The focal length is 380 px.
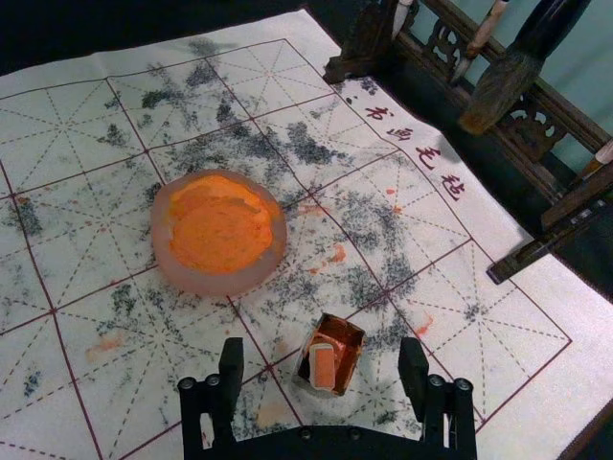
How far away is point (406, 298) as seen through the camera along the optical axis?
0.896ft

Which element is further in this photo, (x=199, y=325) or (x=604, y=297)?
(x=604, y=297)

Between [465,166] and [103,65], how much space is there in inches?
13.91

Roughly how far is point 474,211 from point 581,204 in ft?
0.269

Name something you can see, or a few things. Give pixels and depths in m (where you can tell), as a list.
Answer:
- small box (351, 335): 0.214 m
- block (323, 368)
- dish (215, 283): 0.247 m

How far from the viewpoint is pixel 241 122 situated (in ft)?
1.130

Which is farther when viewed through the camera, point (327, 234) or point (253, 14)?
point (253, 14)

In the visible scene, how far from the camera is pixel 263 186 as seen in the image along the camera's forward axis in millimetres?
309

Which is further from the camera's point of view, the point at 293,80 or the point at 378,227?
the point at 293,80

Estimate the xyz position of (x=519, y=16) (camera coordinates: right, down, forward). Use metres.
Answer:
(0.208, -0.206, 0.360)

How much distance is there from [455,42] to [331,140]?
0.129 meters

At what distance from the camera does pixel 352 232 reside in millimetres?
291

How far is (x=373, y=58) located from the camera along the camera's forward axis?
1.276 ft

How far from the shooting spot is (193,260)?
249 millimetres

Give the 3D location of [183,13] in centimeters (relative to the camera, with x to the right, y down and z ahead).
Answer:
(-13.5, -24.2, 41.8)

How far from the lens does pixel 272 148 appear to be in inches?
13.09

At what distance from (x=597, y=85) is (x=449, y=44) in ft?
0.481

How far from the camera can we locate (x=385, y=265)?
0.926 ft
